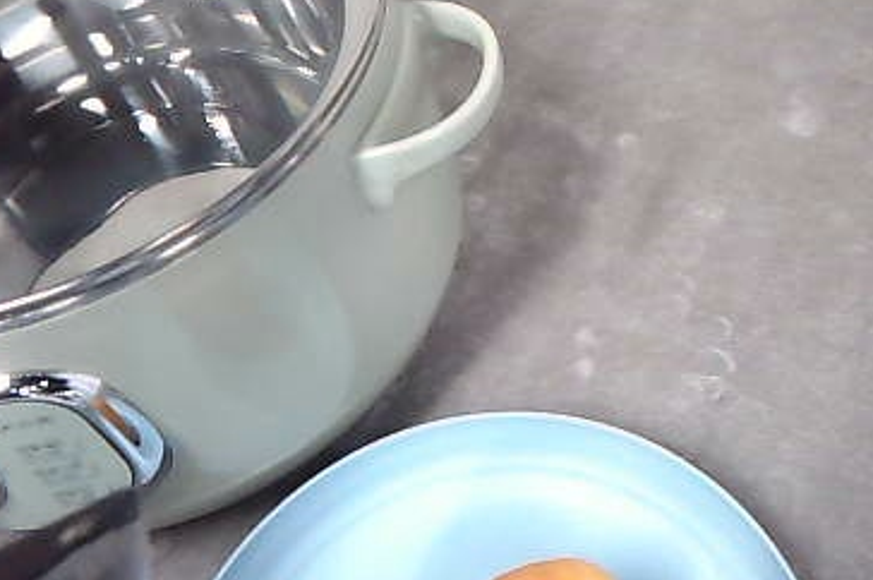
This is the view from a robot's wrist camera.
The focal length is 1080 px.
Q1. After a left-right flip of the picture, where would the steamer at (296, 315) sit relative to the lid at (149, 51): right or left?
A1. left

Q2. Shifting the lid at (149, 51) which way, right or left in the camera view, would widen the horizontal gap between it and the steamer at (296, 315)?
A2. left

Q3. A curtain is raised over the photo from its bottom edge. Which of the lid at (149, 51) or the steamer at (296, 315) gets covered first?
A3. the steamer

